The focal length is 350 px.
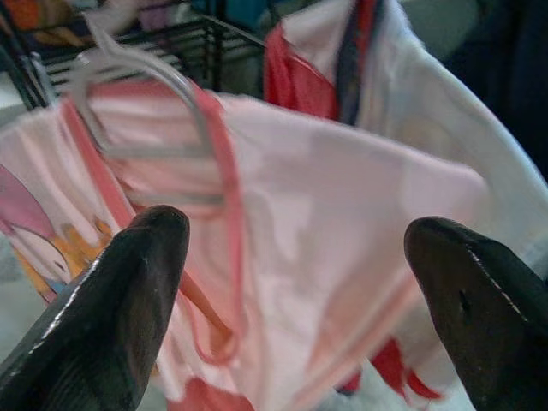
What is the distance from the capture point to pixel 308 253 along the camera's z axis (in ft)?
0.794

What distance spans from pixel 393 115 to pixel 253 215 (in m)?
0.136

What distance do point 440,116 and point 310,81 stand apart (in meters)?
0.112

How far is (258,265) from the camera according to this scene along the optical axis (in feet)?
0.836

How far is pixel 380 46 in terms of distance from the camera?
0.252 meters

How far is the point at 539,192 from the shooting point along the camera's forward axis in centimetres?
20.5

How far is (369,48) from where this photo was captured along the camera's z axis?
258mm

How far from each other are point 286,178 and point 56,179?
0.160m

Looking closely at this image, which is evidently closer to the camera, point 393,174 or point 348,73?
point 393,174

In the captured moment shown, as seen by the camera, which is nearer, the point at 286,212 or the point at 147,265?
the point at 147,265

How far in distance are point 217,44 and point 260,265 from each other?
759 millimetres

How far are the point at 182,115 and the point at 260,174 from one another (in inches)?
2.24

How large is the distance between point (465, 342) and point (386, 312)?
18.7 centimetres

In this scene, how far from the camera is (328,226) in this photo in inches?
8.95

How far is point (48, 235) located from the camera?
0.280 m

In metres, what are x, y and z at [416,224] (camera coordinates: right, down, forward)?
(0.041, 0.006, 0.099)

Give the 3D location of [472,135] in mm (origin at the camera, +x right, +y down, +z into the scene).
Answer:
(127, -45, 222)

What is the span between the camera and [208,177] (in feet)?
0.731

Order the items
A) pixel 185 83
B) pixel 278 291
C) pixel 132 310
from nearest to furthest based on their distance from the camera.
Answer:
pixel 132 310 < pixel 185 83 < pixel 278 291

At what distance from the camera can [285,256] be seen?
9.68 inches

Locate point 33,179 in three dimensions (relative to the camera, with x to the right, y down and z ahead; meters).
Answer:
(-0.169, -0.018, 0.238)

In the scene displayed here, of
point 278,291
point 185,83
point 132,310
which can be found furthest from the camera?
point 278,291

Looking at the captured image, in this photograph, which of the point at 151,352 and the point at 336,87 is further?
the point at 336,87
